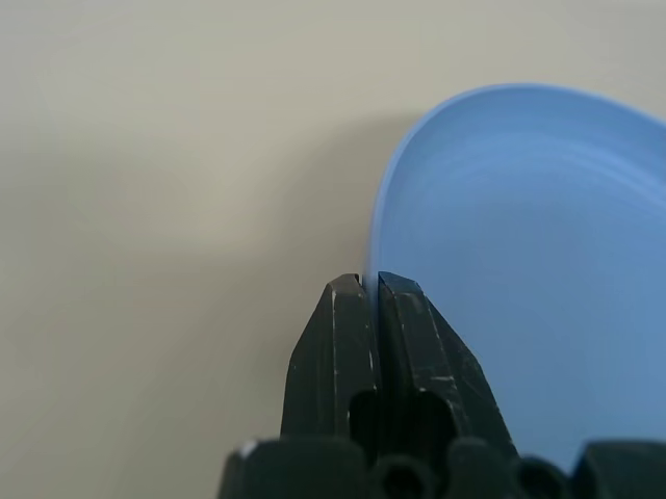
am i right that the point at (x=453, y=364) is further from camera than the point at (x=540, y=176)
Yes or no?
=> no
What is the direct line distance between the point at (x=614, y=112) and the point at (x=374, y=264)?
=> 130 mm
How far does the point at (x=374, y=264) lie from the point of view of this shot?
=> 95 mm
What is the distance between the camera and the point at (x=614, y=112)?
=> 156 mm
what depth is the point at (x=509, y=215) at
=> 145 mm
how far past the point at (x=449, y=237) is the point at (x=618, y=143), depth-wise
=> 29 mm
